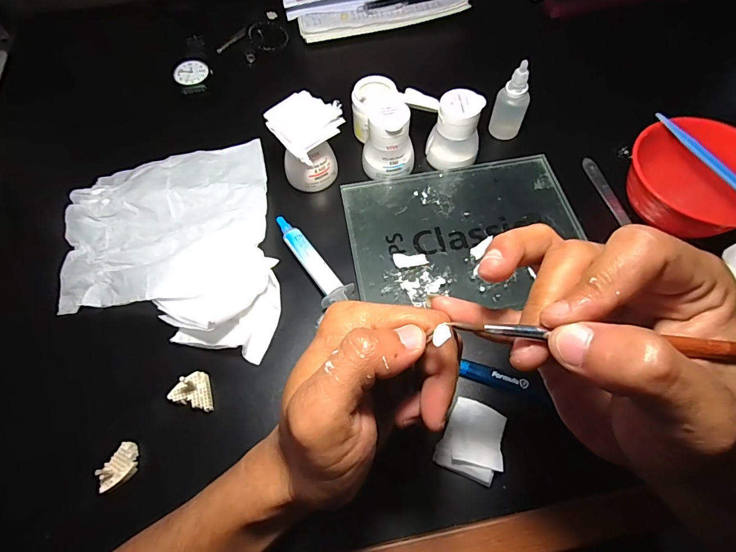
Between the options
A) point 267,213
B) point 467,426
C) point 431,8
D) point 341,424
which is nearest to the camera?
point 341,424

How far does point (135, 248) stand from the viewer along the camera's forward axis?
352mm

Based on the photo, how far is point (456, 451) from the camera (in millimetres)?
268

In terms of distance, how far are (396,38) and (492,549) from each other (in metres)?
0.547

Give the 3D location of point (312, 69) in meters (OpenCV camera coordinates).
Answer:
(-0.072, -0.270, 0.527)

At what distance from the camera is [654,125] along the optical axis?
0.349 meters

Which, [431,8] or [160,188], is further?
[431,8]

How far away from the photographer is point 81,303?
333 millimetres

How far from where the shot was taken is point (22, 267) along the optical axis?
0.481 m

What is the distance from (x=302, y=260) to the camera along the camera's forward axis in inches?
13.38

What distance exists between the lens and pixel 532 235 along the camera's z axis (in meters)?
0.182

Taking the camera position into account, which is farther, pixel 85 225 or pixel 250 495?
pixel 85 225

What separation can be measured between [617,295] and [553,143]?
62.2cm

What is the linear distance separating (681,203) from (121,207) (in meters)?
0.494

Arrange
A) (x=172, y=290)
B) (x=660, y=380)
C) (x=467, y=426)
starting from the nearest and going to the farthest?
(x=660, y=380) < (x=467, y=426) < (x=172, y=290)

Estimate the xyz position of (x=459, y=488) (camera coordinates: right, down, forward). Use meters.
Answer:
(0.061, 0.142, 0.270)

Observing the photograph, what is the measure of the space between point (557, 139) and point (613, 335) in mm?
635

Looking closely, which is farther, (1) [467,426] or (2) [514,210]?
(2) [514,210]

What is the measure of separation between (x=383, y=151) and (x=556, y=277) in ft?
0.788

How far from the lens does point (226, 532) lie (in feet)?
0.597

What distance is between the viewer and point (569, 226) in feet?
1.181

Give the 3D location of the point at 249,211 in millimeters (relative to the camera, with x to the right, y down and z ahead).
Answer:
(-104, -57, 357)
